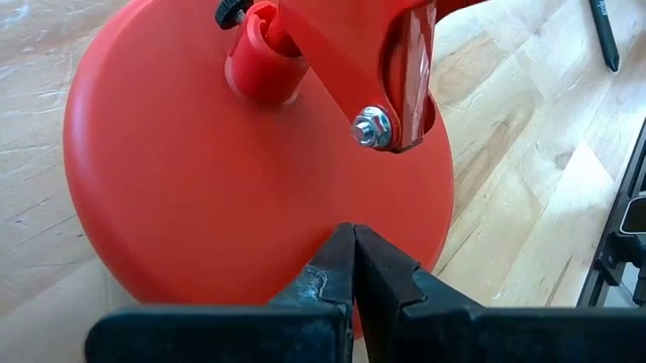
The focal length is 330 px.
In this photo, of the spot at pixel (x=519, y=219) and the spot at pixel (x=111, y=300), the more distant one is the spot at pixel (x=519, y=219).
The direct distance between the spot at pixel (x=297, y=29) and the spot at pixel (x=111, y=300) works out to ten centimetres.
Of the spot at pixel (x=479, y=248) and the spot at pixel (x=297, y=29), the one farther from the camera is the spot at pixel (x=479, y=248).
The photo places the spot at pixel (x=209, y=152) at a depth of eleven centimetres.
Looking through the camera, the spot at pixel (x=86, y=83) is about ten centimetres away.
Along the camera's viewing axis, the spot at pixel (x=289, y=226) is eleven centimetres out.
